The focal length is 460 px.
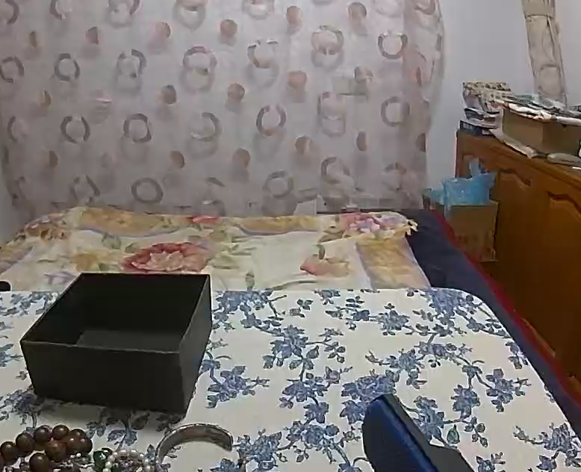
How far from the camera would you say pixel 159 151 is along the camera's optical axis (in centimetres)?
217.1

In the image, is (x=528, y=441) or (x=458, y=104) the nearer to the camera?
(x=528, y=441)

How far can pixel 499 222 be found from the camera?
188.8 centimetres

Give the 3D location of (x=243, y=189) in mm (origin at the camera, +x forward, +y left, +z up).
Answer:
(2276, 231, 231)

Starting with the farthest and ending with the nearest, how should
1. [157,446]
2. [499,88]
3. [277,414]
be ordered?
[499,88] → [277,414] → [157,446]

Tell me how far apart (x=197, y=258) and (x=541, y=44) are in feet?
6.082

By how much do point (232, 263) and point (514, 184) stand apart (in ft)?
4.088

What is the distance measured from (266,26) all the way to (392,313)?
1.906m

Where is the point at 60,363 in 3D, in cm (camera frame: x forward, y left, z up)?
(29.9, 16.6, -9.4)

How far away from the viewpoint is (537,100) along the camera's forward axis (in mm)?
1720

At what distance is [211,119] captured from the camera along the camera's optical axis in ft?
7.059

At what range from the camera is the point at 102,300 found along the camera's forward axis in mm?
413

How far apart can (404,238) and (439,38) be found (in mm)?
1274

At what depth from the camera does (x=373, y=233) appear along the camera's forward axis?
4.772ft

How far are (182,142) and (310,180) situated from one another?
2.143ft

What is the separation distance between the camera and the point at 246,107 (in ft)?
7.052

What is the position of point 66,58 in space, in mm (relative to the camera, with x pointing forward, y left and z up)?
(1954, 1045, 903)

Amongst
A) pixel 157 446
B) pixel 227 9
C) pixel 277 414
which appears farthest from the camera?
pixel 227 9

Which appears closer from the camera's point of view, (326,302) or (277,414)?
(277,414)

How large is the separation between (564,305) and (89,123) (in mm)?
2215

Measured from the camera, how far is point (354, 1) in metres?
2.012

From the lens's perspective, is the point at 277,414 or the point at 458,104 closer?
the point at 277,414

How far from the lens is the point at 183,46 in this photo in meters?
2.023
